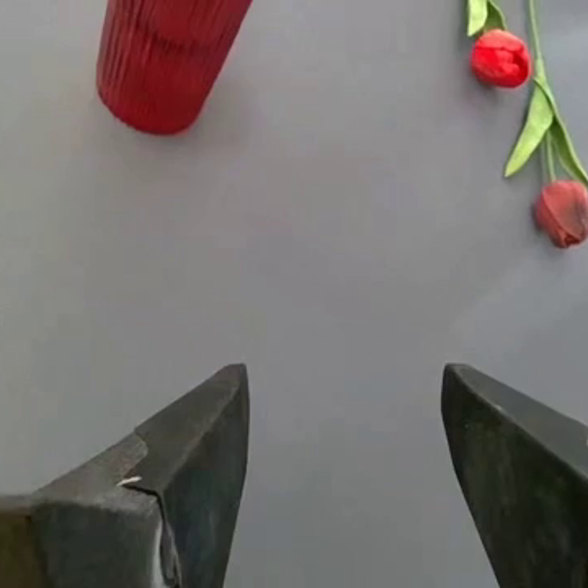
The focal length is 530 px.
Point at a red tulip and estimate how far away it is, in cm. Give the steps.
Location: (500, 62)
Edge pixels: (472, 50), (530, 67)
Size in pixels = sqrt((530 - 472)**2 + (67 - 50)**2) = 60 px
True size ~ 4.0 cm
Depth = focal length * true size / size in pixels = 530 * 4.0 / 60 = 35.3 cm
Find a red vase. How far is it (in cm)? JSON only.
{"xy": [167, 40], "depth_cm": 20.0}
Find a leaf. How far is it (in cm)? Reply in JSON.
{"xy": [541, 108], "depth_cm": 38.5}
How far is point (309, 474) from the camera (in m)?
0.24
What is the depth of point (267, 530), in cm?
23.0
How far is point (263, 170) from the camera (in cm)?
27.8
